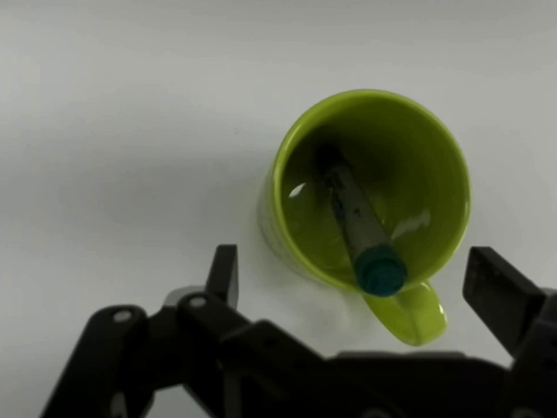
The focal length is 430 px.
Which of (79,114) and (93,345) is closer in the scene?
(93,345)

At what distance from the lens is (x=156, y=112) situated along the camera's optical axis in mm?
263

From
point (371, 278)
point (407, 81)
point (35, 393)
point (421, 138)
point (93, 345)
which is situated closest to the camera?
point (93, 345)

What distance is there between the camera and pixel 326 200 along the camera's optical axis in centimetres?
26.8

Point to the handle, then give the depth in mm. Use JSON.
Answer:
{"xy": [414, 316], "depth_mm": 193}

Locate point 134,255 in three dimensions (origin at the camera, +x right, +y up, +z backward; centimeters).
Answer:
(-8.6, -2.8, -25.3)

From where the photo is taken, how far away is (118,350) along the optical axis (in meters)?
0.095

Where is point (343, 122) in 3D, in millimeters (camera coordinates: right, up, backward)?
(33, 44, -214)

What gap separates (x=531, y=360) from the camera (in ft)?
0.284

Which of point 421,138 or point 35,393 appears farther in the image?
point 35,393

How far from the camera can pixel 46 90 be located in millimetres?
257

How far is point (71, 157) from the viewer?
255mm

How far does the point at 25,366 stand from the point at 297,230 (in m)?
0.176

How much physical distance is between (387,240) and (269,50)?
0.539ft

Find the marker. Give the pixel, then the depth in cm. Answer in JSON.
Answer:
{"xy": [362, 227], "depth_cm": 17.7}

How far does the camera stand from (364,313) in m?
0.266

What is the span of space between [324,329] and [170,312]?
0.536ft

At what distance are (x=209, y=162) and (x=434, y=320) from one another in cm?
15.6

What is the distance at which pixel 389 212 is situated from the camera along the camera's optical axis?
0.847 feet
